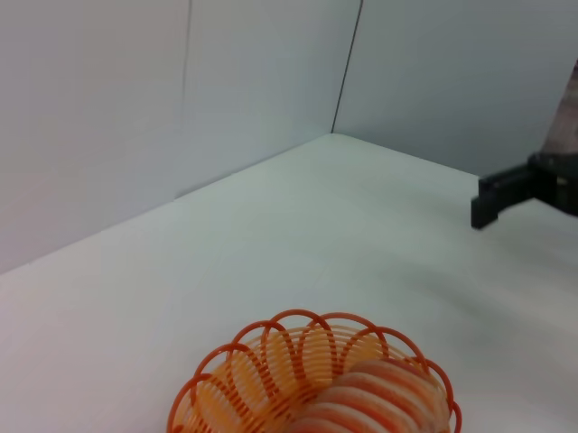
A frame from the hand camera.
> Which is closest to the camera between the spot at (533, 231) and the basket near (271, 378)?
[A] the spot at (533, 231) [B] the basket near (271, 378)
B
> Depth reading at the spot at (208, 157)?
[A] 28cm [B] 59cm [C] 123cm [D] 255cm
B
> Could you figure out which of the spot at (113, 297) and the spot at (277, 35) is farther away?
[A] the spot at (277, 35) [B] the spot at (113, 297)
A
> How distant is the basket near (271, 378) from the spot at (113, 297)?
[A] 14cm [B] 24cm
A
